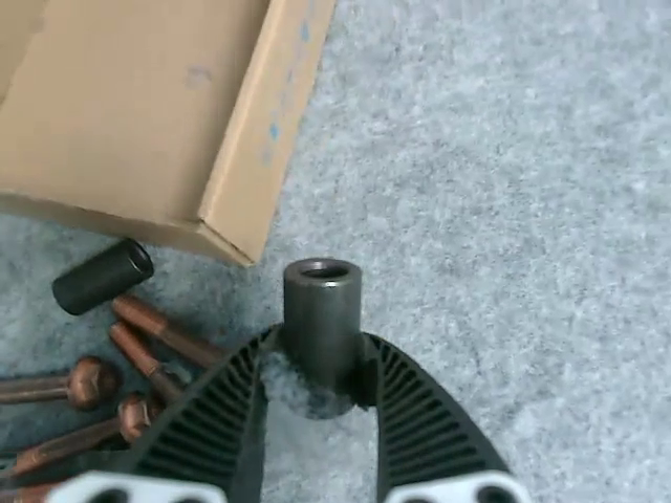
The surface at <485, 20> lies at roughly 20.9 centimeters from the camera.
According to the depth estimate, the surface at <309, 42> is 19.3 centimeters from the camera.
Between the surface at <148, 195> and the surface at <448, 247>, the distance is 12.8 centimeters.
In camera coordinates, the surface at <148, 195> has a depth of 20.4 centimeters.
